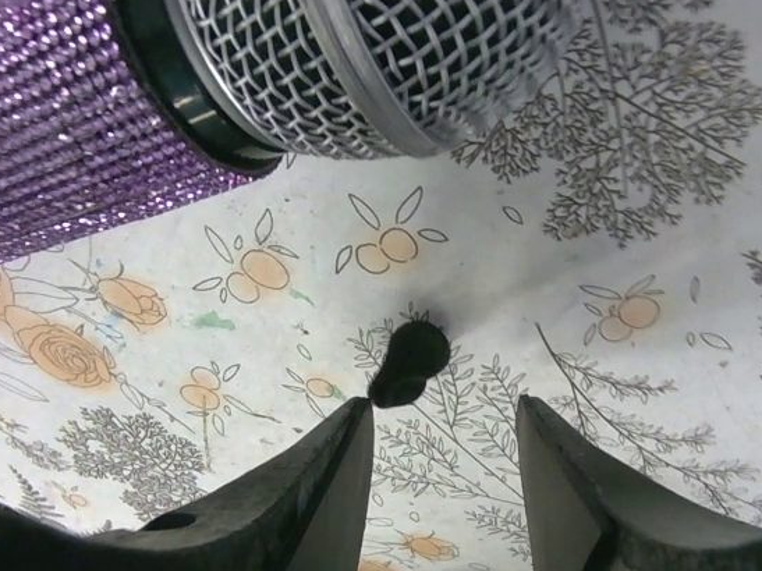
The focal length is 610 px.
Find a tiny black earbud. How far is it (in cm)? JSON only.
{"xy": [414, 357], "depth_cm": 15.7}
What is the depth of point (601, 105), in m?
0.118
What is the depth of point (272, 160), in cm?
10.3
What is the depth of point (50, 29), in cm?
8.1
